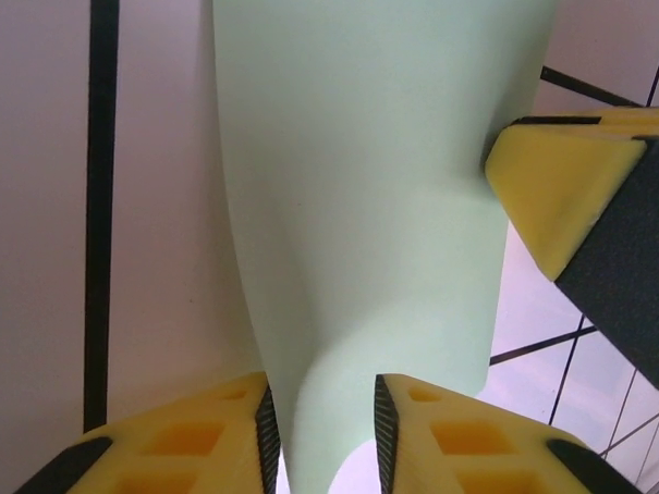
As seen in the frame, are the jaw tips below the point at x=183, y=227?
Yes
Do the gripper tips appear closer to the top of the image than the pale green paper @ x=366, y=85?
No
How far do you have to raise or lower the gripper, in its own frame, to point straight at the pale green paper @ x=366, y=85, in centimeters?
Up: 6.0 cm
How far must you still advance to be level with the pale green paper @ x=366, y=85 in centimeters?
3.0 cm
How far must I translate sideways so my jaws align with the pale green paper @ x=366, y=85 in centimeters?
Right: 0.8 cm
